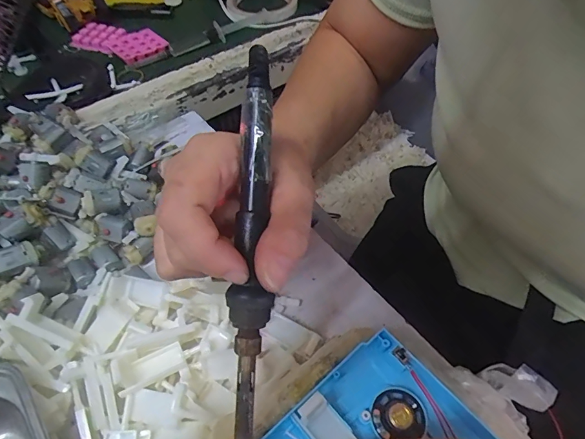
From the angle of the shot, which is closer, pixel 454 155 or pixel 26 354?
pixel 26 354

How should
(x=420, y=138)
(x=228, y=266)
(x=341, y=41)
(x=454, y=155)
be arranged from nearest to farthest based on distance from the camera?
(x=228, y=266)
(x=454, y=155)
(x=341, y=41)
(x=420, y=138)

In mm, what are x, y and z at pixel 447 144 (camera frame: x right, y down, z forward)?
(109, -53, 278)

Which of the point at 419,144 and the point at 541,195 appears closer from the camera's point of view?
the point at 541,195

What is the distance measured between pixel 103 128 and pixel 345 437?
33.9cm

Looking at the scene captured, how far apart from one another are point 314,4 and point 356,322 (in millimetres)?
556

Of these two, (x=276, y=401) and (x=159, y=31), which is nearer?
(x=276, y=401)

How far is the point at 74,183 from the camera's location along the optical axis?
0.314 metres

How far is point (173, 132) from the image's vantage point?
0.400 m

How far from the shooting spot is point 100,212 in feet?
1.003

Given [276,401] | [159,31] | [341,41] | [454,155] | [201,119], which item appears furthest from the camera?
[159,31]

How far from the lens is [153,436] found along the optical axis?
0.229m

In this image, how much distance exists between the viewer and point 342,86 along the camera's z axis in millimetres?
334

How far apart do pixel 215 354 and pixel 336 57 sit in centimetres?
26.4

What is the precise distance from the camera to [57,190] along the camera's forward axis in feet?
0.975

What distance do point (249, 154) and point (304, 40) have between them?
354 millimetres

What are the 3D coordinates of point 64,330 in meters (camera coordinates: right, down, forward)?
(-0.146, 0.071, 0.253)

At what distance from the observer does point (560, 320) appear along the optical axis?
1.054 ft

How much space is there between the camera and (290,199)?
0.193 metres

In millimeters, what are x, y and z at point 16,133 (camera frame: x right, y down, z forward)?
(-253, -78, 362)

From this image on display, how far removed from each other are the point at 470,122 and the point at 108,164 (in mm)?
277

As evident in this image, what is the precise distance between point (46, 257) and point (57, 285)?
0.038 m

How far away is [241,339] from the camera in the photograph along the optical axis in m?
0.182
